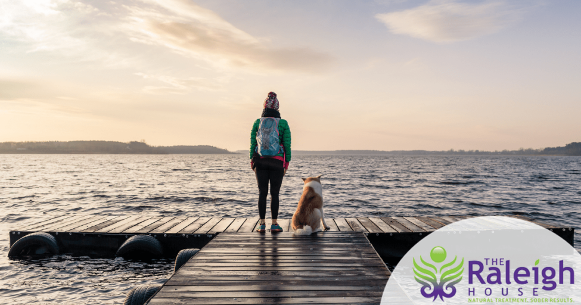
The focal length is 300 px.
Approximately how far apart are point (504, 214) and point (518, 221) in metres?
9.09

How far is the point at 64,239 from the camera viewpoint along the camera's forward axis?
7.66 m

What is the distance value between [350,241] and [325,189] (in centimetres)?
2016

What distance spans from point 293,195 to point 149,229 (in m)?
14.2

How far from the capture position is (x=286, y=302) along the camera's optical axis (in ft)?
11.0

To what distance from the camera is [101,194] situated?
2263 cm

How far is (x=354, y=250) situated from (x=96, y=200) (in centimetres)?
2034

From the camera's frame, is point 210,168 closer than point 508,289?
No

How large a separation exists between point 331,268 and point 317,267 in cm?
21

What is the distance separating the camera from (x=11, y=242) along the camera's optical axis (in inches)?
314

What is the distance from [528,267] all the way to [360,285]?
6345mm

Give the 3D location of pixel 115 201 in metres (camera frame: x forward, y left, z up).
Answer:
(19.46, 11.57, -3.26)

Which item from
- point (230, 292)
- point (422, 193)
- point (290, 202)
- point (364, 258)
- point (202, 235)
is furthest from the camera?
point (422, 193)

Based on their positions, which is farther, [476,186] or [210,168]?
[210,168]

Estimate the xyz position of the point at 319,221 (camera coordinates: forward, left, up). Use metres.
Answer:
(6.49, -0.63, -1.50)

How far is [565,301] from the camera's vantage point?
581cm

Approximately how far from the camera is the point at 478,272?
281 inches

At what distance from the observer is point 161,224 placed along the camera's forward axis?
8.44 metres

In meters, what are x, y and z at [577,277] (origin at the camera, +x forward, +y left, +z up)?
(6.99, -6.64, -2.90)

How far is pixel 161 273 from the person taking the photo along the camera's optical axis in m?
7.16

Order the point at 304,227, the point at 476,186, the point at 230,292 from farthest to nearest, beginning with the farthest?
the point at 476,186
the point at 304,227
the point at 230,292

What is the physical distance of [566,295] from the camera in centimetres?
604

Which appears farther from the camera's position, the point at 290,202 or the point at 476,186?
the point at 476,186
